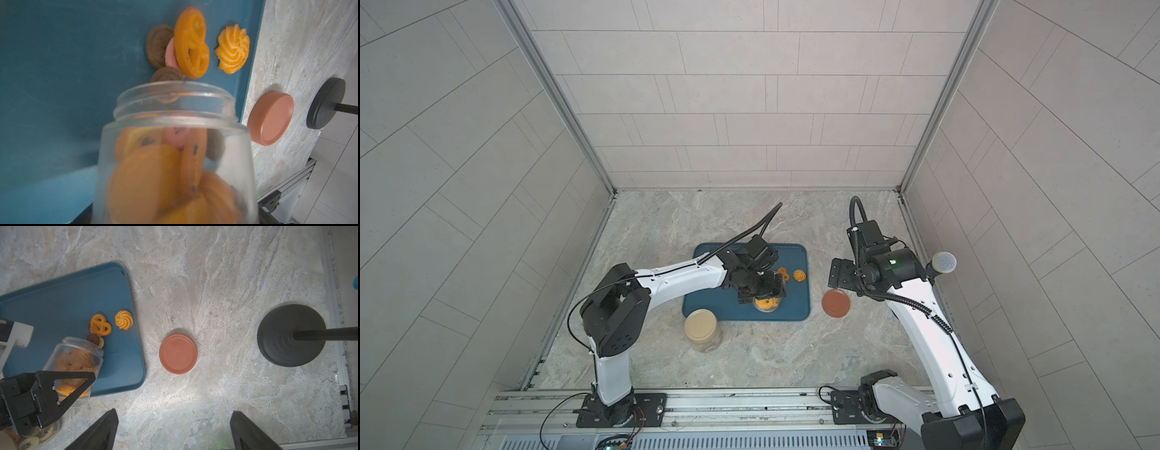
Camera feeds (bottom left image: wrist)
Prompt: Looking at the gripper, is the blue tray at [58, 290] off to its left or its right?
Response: Left, that's it.

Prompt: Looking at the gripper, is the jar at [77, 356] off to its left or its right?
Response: Left, that's it.

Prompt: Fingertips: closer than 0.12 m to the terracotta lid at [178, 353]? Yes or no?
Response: No

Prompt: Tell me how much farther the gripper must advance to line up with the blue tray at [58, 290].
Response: Something like 263 mm.

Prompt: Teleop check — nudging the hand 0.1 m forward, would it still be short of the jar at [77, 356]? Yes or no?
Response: Yes

